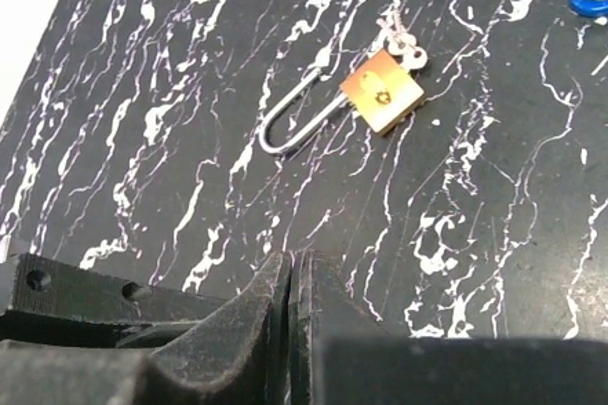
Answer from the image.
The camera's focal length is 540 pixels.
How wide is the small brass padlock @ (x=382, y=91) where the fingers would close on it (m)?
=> 0.046 meters
